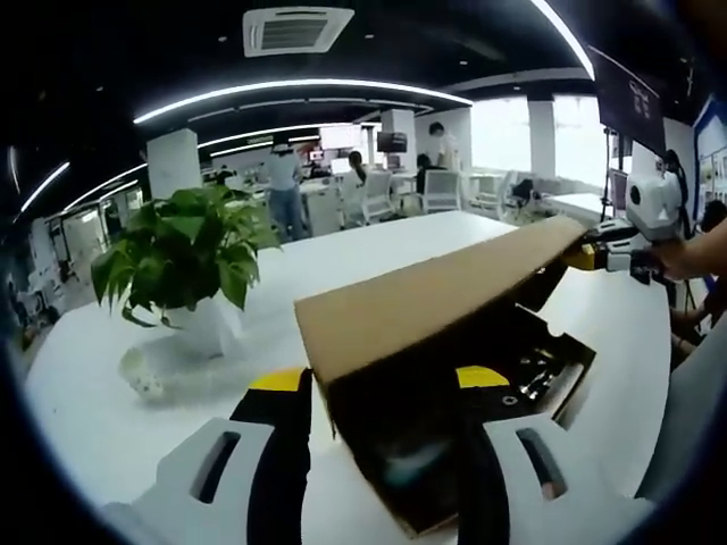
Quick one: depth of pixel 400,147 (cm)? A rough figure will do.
371 centimeters
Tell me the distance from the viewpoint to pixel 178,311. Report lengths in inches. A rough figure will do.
11 inches
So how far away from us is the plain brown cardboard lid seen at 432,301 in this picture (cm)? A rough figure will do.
10 centimeters
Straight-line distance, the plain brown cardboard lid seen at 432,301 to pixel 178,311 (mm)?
388 millimeters
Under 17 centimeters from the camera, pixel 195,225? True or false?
false
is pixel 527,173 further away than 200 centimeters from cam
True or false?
true
